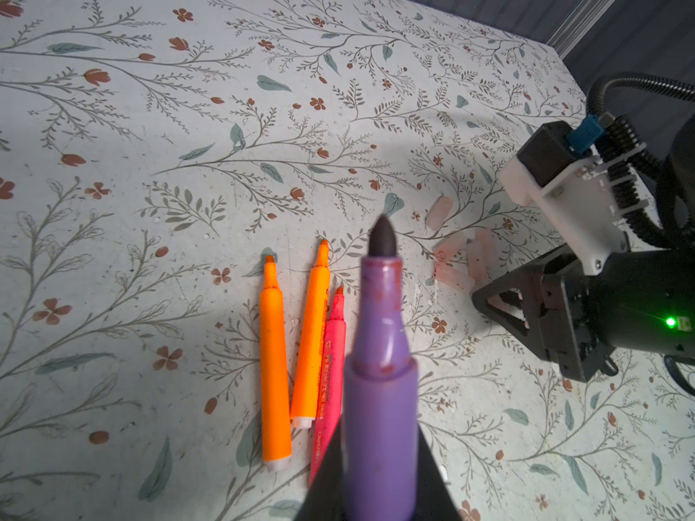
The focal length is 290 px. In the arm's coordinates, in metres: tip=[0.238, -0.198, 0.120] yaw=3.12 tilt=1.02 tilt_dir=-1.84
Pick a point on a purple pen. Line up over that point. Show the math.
Purple pen: pixel (390, 467)
Going straight down, the gripper lands at: (314, 427)
Gap right in the picture ≈ -0.015 m, ignoring height (the point only appears right of the landing spot because of the viewpoint)
Gap up in the picture ≈ -0.006 m
Picture right, in the arm's axes = (cos(yaw), sin(yaw)) = (cos(3.12), sin(3.12)) = (-1.000, 0.022)
Picture up, in the arm's axes = (-sin(yaw), cos(yaw)) = (-0.022, -1.000)
Move = gap right * picture right + gap up * picture up = -0.015 * (-1.000, 0.022) + (-0.006) * (-0.022, -1.000) = (0.015, 0.006) m
New position = tip + move = (0.238, -0.198) + (0.015, 0.006) = (0.253, -0.192) m
Length of the move = sqrt(0.015^2 + 0.006^2) = 0.016 m
Lined up already (within 0.02 m)? 0.016 < 0.02, so yes
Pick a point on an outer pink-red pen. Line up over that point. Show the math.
Outer pink-red pen: pixel (329, 400)
Going straight down, the gripper lands at: (314, 427)
Gap right in the picture ≈ 0.008 m
Gap up in the picture ≈ 0.014 m
Picture right, in the arm's axes = (cos(yaw), sin(yaw)) = (cos(3.12), sin(3.12)) = (-1.000, 0.022)
Picture up, in the arm's axes = (-sin(yaw), cos(yaw)) = (-0.022, -1.000)
Move = gap right * picture right + gap up * picture up = 0.008 * (-1.000, 0.022) + 0.014 * (-0.022, -1.000) = (-0.008, -0.014) m
New position = tip + move = (0.238, -0.198) + (-0.008, -0.014) = (0.230, -0.212) m
Length of the move = sqrt((-0.008)^2 + (-0.014)^2) = 0.016 m
Lined up already (within 0.02 m)? 0.016 < 0.02, so yes
